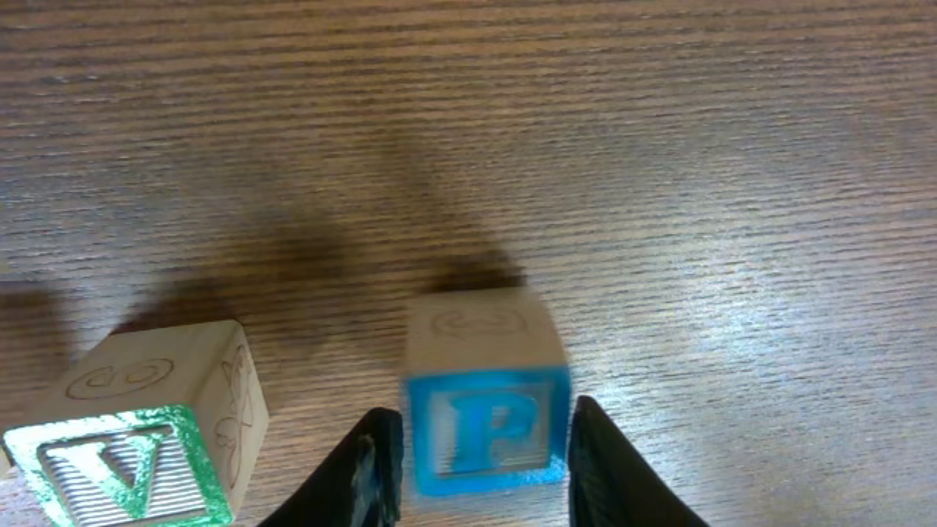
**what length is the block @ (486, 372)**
Looks like 4.2 centimetres.

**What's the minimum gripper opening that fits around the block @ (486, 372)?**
About 2.9 centimetres, judging by the image.

